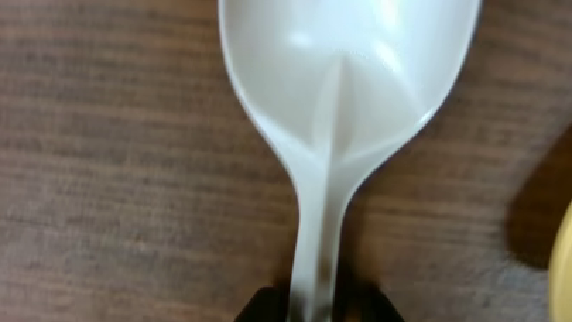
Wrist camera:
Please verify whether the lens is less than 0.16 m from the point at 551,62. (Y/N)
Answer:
Y
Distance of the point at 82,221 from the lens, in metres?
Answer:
0.099 m
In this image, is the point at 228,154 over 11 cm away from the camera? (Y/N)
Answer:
N
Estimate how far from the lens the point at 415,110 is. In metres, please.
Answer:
0.077 m
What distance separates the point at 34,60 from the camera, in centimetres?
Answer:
8.7 cm
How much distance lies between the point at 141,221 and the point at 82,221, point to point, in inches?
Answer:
0.5 in
